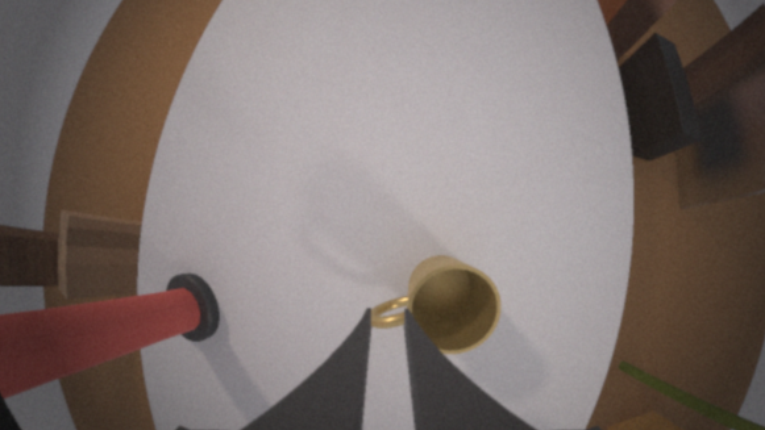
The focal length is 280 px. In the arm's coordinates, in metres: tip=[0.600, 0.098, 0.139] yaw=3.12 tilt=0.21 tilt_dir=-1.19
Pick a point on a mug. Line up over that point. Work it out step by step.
Mug: at (447, 304)
Spot straight below the gripper: (399, 278)
Offset right in the image ≈ 0.049 m
Offset up in the image ≈ -0.027 m
Image right, in the arm's axes = (cos(yaw), sin(yaw)) = (cos(3.12), sin(3.12)) = (-1.000, 0.022)
Image up, in the arm's axes = (-sin(yaw), cos(yaw)) = (-0.022, -1.000)
Move = offset right * image right + offset up * image up = 0.049 * (-1.000, 0.022) + (-0.027) * (-0.022, -1.000) = (-0.048, 0.028) m
Goal = tip + move = (0.600, 0.098) + (-0.048, 0.028) = (0.552, 0.126) m
Length of the move = sqrt((-0.048)^2 + 0.028^2) = 0.056 m
Lined up before the move (within 0.02 m)? 0.056 >= 0.02, so no
